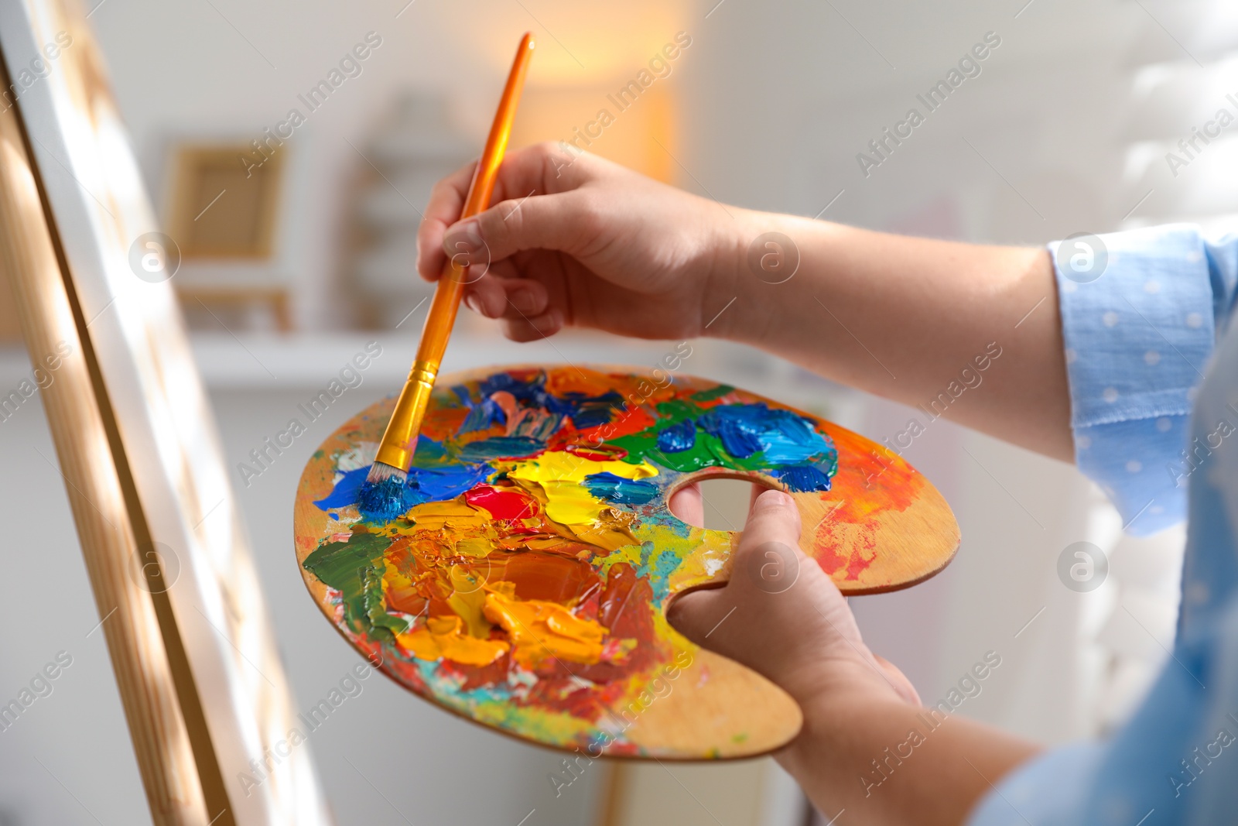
In the comparison between the paintbrush and the wooden artist palette @ column 592, row 549, the closer to the camera is the wooden artist palette.
End to end, the paintbrush spans about 0.217 metres.
The estimated width of the paintbrush is 0.011 metres.
The real-world length of the wooden artist palette @ column 592, row 549 comes to approximately 0.251 metres.
